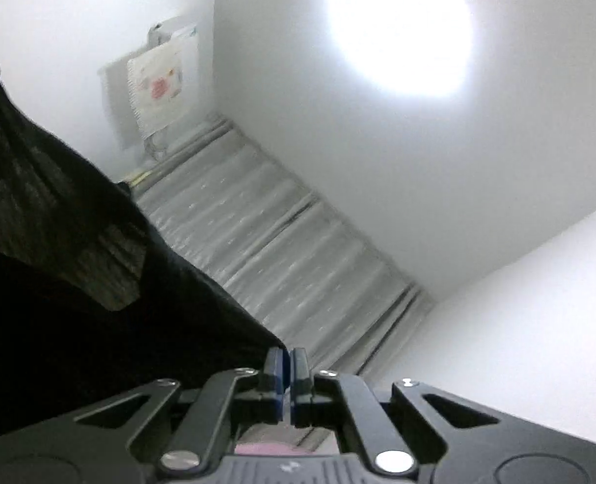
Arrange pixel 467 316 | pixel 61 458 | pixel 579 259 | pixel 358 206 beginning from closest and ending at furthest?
1. pixel 61 458
2. pixel 579 259
3. pixel 467 316
4. pixel 358 206

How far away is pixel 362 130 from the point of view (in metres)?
2.44

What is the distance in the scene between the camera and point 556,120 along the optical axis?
55.92 inches

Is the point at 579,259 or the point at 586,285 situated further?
the point at 579,259

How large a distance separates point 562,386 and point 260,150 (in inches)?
123.32

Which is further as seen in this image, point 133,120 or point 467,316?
point 133,120

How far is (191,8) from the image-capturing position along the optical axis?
2.28 metres

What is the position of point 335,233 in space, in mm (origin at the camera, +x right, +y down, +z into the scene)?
(332, -78, 3217)

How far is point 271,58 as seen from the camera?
2.53m

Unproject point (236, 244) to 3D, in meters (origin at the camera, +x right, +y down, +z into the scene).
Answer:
(-0.510, 0.020, 2.990)

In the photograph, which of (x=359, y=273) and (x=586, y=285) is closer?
(x=586, y=285)

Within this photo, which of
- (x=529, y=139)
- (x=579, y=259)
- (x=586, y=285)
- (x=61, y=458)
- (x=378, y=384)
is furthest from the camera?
(x=378, y=384)

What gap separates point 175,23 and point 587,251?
295.3 centimetres

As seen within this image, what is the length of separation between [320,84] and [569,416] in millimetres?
2398

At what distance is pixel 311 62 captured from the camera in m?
2.31

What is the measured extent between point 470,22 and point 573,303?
1.39m

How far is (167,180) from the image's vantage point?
3.13m

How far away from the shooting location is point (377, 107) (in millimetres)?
2222

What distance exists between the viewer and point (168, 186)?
3112 millimetres

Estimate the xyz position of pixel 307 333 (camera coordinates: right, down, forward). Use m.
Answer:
(0.076, 0.713, 2.781)

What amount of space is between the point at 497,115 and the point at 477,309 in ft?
3.99

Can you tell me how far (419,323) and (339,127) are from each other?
1766 mm

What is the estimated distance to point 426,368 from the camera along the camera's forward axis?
205.8 centimetres
